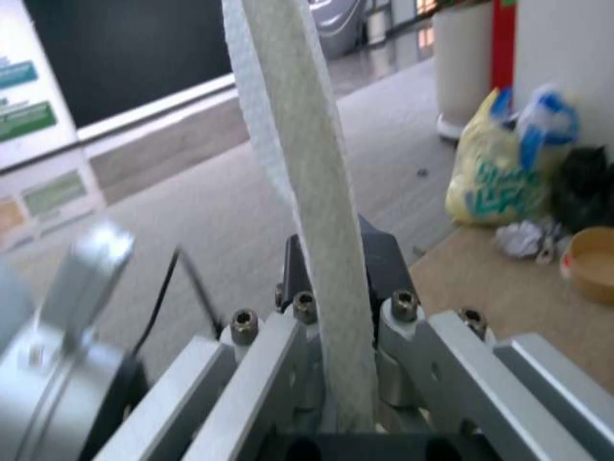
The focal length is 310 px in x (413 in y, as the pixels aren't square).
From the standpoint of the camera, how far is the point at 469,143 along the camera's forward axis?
40.26 inches

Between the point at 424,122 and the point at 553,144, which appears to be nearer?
the point at 553,144

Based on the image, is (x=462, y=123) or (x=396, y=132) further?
(x=396, y=132)

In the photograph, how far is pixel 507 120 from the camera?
93.9cm

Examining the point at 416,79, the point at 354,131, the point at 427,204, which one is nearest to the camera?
the point at 427,204

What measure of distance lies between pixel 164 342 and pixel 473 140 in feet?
3.82

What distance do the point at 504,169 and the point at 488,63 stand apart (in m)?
0.56

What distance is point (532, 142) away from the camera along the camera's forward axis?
2.769ft

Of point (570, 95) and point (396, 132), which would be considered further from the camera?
point (396, 132)

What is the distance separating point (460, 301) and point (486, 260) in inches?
6.40

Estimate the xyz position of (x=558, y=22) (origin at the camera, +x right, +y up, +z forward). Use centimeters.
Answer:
(70.9, 44.4, 87.8)

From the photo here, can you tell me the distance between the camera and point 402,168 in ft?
5.08

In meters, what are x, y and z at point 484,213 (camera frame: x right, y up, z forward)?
(0.556, 0.041, 0.981)

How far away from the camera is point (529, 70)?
0.98 metres

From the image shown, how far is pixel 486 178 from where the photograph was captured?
95.7 centimetres

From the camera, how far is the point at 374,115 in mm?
2379

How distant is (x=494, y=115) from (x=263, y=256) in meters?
0.90

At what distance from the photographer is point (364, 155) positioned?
1.80 m

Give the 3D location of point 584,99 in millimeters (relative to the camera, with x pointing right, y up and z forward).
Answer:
(783, 279, 879)

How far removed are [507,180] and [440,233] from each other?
23.5 cm

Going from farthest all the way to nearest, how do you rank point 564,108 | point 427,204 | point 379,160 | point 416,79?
point 416,79, point 379,160, point 427,204, point 564,108

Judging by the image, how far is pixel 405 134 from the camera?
6.251ft

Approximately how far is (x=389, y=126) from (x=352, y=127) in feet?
1.01
